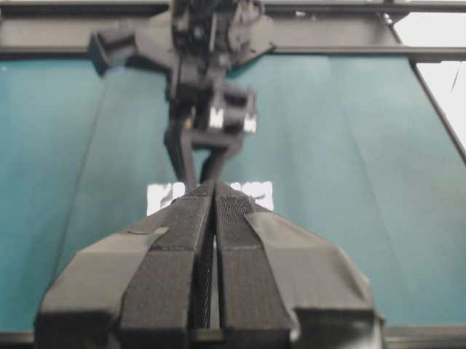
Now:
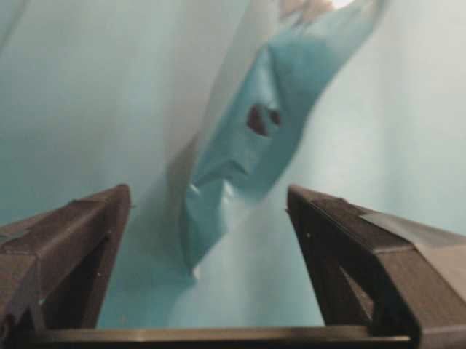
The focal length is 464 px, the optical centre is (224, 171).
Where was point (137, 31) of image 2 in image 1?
[142, 208]
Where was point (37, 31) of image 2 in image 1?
[89, 221]
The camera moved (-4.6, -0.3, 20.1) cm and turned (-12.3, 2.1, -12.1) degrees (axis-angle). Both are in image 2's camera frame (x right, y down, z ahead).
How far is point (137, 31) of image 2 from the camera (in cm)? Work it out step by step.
Match in image 1: (142, 208)
Lens distortion: small
With the camera's turn undone = (142, 208) rotated by (12.3, -2.1, 12.1) degrees = (128, 88)
Shift in y = 88 - 31 = 57 px
Pixels from centre = 88 - 171 = -83 px
Depth = (focal length * move down - pixels from centre * move ahead) / shift = (464 * (-0.3) - (-83) * 20.1) / 57 = (-139.2 - (-1668.3)) / 57 = 1529.1 / 57 = 26.8 cm
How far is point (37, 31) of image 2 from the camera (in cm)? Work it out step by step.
Match in image 1: (89, 221)
Lens distortion: small
With the camera's turn undone = (89, 221) rotated by (12.3, -2.1, 12.1) degrees = (72, 90)
Shift in y = 90 - 31 = 59 px
Pixels from centre = 90 - 171 = -81 px
Depth = (focal length * move down - pixels from centre * move ahead) / shift = (464 * (-0.3) - (-81) * 20.1) / 59 = (-139.2 - (-1628.1)) / 59 = 1488.9 / 59 = 25.2 cm
